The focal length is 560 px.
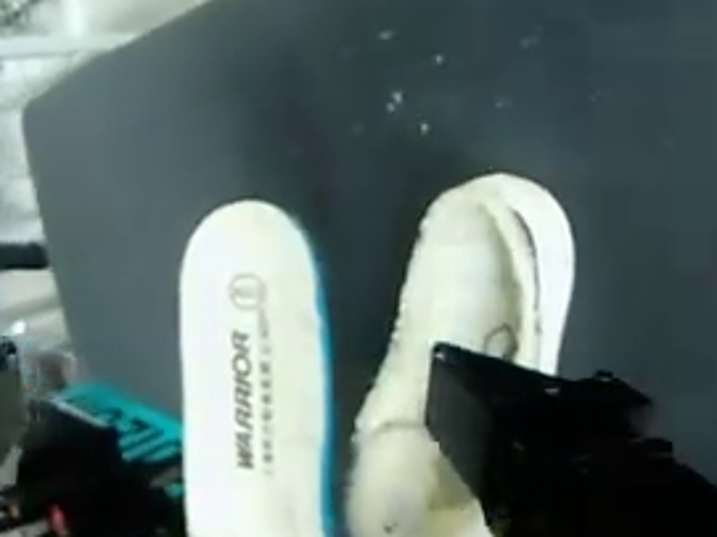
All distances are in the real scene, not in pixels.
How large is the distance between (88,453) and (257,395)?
5.73 inches

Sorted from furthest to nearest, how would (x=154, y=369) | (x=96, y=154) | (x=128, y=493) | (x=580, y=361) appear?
(x=154, y=369), (x=96, y=154), (x=580, y=361), (x=128, y=493)

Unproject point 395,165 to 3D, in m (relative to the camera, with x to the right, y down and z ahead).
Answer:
(0.023, -0.061, 0.332)

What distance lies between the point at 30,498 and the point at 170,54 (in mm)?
353

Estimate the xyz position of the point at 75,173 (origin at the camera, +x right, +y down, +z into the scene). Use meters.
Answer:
(-0.316, -0.102, 0.565)

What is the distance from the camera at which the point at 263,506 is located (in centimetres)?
18.7

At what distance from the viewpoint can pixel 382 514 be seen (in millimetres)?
260

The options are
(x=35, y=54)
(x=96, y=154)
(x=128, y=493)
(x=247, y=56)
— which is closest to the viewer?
(x=128, y=493)

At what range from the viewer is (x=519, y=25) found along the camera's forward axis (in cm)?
26.2

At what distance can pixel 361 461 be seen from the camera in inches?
10.58

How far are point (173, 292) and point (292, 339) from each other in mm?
364

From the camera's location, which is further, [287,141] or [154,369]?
[154,369]

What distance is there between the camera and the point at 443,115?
0.996 ft

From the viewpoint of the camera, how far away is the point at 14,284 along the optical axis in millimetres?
1231

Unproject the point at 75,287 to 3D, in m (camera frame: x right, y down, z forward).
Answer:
(-0.350, 0.033, 0.640)

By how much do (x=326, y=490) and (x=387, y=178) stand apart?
209 mm

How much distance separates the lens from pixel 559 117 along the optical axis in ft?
0.88

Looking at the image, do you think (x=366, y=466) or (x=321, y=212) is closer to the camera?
(x=366, y=466)

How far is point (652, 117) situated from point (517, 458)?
219mm

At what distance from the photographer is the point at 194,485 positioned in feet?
0.68

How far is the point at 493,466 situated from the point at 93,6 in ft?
6.62

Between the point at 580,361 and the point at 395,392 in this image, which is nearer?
the point at 395,392

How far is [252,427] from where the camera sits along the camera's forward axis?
0.19m
